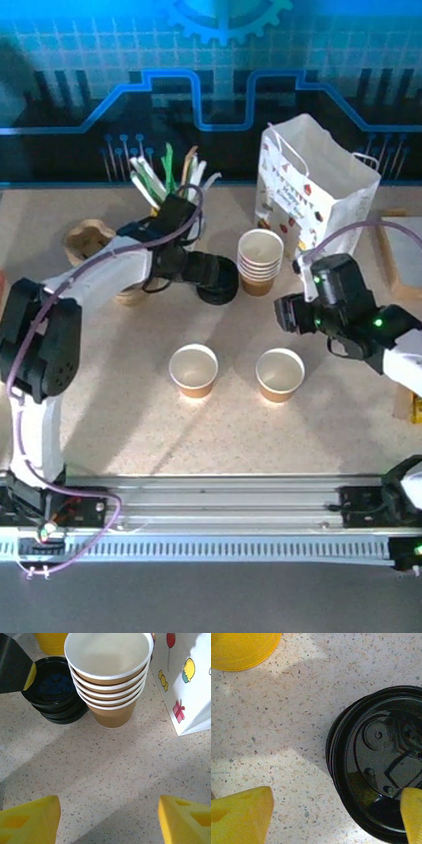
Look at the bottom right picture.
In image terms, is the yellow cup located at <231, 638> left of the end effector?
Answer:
Yes.
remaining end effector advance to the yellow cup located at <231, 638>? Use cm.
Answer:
6.8
